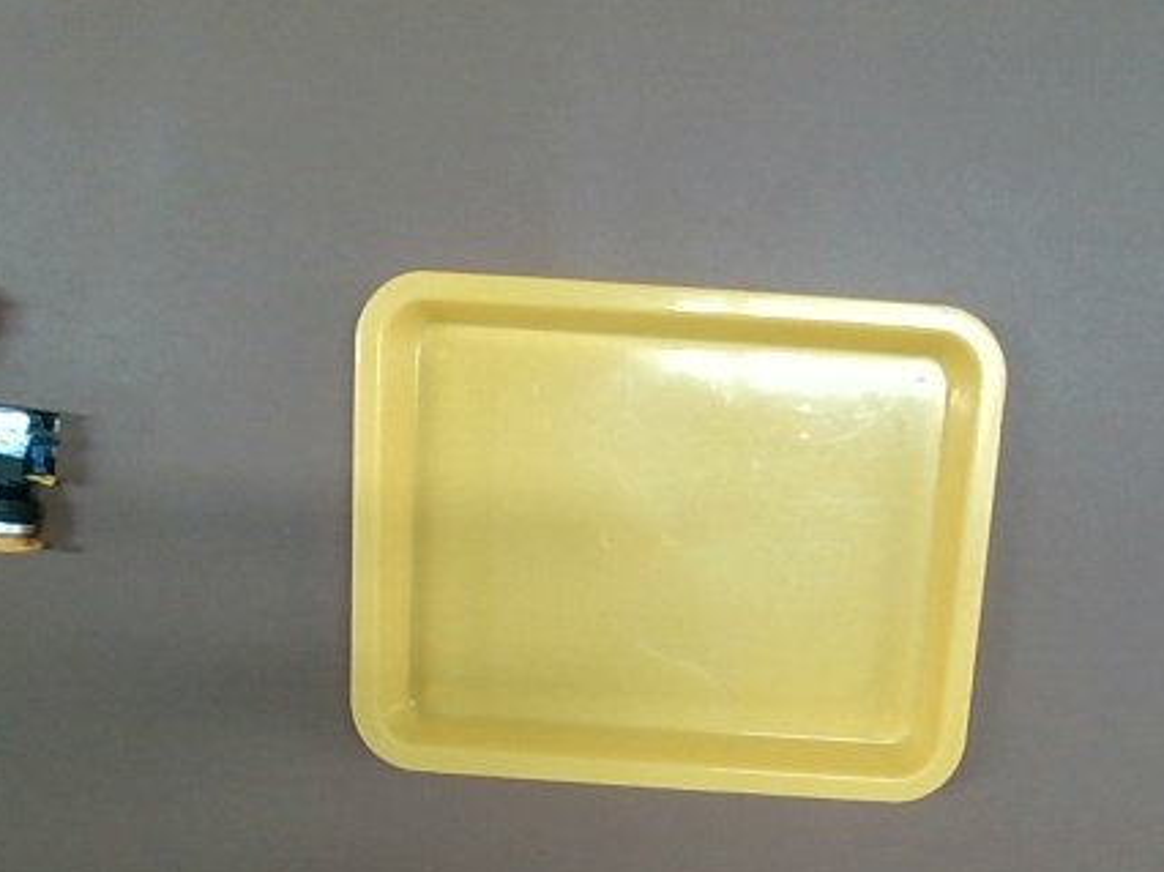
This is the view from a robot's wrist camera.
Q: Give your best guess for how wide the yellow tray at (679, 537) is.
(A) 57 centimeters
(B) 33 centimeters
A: (B) 33 centimeters
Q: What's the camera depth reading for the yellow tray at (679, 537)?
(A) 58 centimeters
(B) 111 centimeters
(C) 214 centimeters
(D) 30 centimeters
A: (A) 58 centimeters
